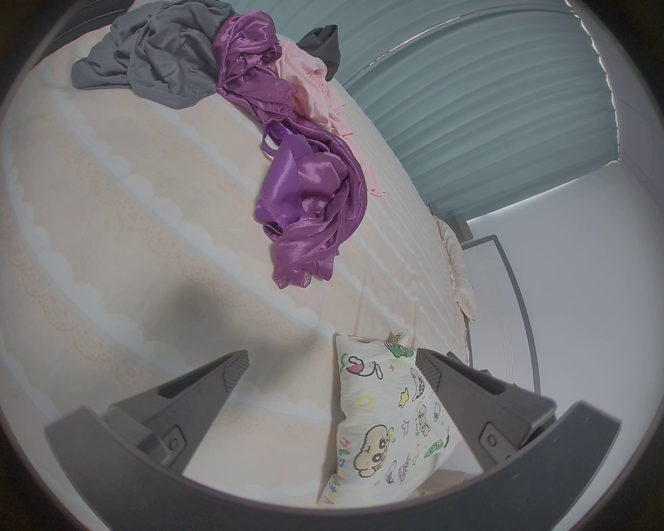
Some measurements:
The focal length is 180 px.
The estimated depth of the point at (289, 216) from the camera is 14.6cm.
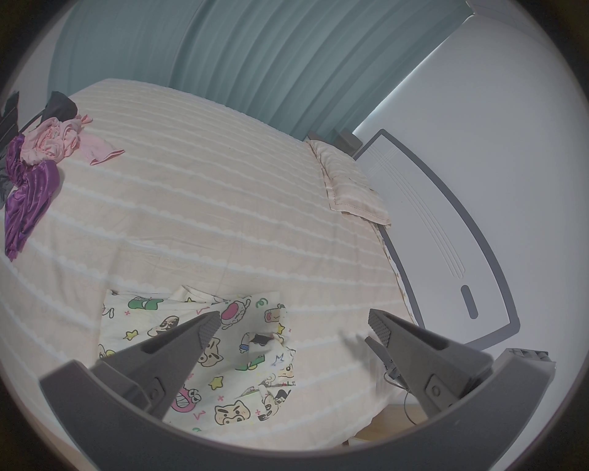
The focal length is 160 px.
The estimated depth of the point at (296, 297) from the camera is 34.9cm.
